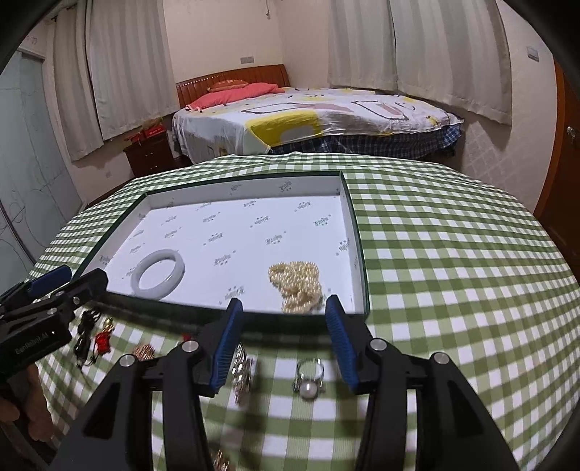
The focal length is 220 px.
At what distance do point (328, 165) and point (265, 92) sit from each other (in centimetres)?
200.2

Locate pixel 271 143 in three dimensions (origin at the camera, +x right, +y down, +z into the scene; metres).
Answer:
(-0.029, -0.275, 0.536)

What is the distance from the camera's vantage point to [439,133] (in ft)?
2.84

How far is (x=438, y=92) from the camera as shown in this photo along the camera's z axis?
35.41 inches

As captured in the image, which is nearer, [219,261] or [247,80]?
[219,261]

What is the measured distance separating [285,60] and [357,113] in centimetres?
239.2

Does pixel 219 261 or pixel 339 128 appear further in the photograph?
pixel 339 128

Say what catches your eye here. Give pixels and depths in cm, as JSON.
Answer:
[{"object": "green checked cloth", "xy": [452, 254], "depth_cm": 19.2}]

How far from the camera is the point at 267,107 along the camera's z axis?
28.15 inches

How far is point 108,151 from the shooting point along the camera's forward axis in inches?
66.26

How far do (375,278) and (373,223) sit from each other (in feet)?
0.28

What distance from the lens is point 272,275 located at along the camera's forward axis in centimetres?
19.8

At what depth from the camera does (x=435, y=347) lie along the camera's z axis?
0.13 m

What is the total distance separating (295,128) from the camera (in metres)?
0.54

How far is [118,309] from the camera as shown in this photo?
191mm

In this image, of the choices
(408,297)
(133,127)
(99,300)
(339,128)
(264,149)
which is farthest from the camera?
(133,127)

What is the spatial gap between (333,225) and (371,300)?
104 millimetres

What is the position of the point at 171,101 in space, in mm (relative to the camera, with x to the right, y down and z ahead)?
(-1160, -1531, 1728)
